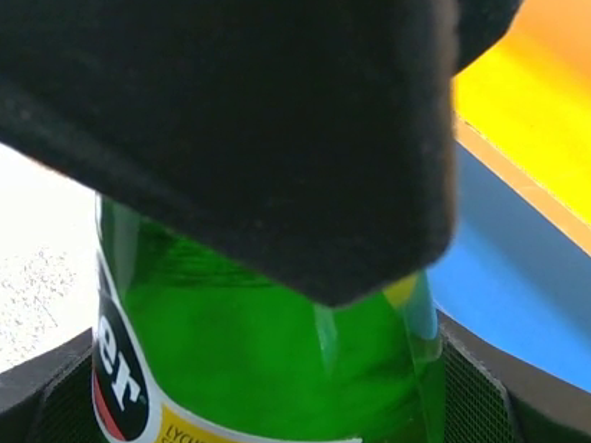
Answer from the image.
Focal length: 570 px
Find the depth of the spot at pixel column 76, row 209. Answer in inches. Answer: 14.4 inches or so.
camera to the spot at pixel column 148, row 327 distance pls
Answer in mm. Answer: Somewhere near 75 millimeters.
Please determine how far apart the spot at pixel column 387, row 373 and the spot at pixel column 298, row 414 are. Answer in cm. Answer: They're about 1.4 centimeters apart.
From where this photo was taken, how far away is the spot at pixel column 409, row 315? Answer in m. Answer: Maybe 0.083 meters.
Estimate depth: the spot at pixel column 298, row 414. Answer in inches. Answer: Somewhere near 3.0 inches.
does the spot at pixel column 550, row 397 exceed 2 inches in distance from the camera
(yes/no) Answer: yes
